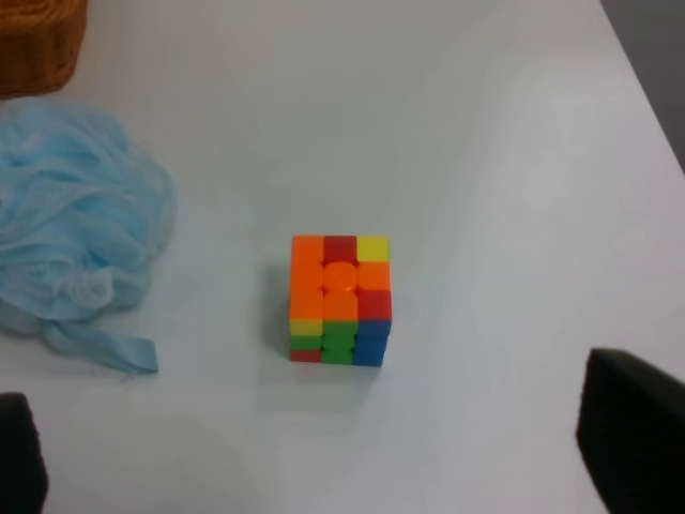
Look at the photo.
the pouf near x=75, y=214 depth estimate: 32.3 cm
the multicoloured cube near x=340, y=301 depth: 29.9 cm
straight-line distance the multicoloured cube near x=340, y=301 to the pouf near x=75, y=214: 13.9 cm
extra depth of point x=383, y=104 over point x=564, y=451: 13.3 cm
